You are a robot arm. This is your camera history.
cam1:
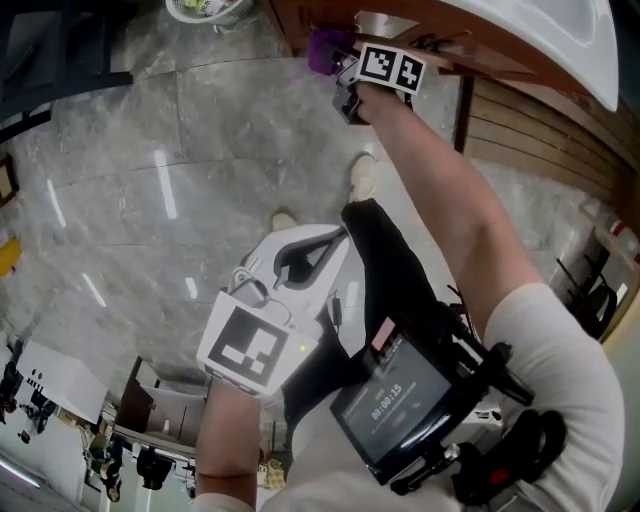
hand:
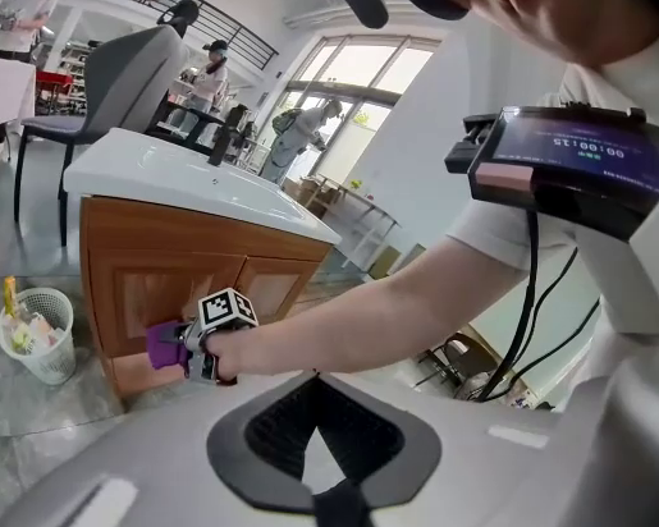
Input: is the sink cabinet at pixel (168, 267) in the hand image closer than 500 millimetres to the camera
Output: Yep.
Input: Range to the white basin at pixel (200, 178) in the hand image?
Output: 442 millimetres from the camera.
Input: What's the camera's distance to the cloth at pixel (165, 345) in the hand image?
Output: Approximately 278 millimetres.
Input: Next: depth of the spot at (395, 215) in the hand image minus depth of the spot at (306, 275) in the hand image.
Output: 2003 millimetres behind.
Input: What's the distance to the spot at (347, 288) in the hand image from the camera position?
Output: It's 2073 millimetres away.
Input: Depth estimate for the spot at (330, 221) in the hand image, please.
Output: It's about 2967 millimetres away.
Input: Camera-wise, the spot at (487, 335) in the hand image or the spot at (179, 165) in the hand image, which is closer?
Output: The spot at (179, 165) in the hand image is in front.
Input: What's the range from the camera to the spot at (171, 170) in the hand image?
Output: It's 326 millimetres away.
